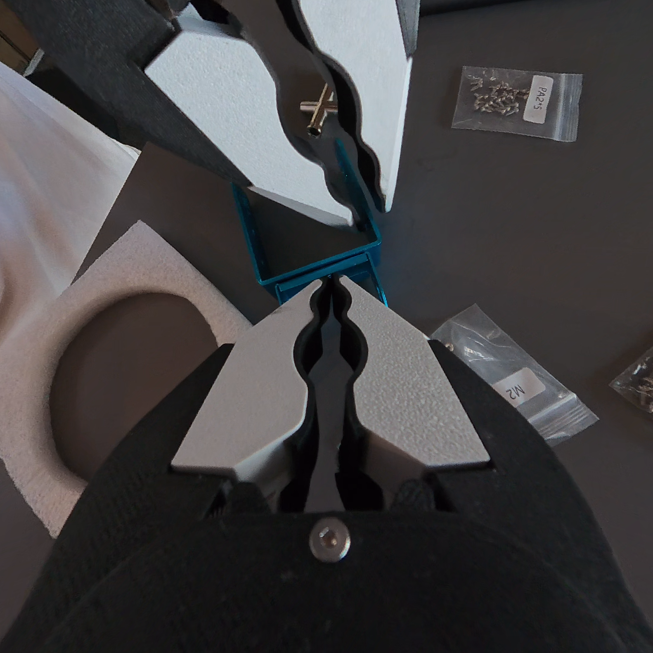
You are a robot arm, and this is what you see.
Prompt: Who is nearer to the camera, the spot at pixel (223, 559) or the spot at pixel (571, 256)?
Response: the spot at pixel (223, 559)

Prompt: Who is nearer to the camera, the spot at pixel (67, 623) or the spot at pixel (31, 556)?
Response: the spot at pixel (67, 623)

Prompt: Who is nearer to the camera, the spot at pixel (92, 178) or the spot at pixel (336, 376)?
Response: the spot at pixel (336, 376)

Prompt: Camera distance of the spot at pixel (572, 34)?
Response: 16.8 cm

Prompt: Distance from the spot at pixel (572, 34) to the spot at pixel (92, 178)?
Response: 34.0 cm

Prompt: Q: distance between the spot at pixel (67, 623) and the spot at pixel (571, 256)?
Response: 19.2 cm

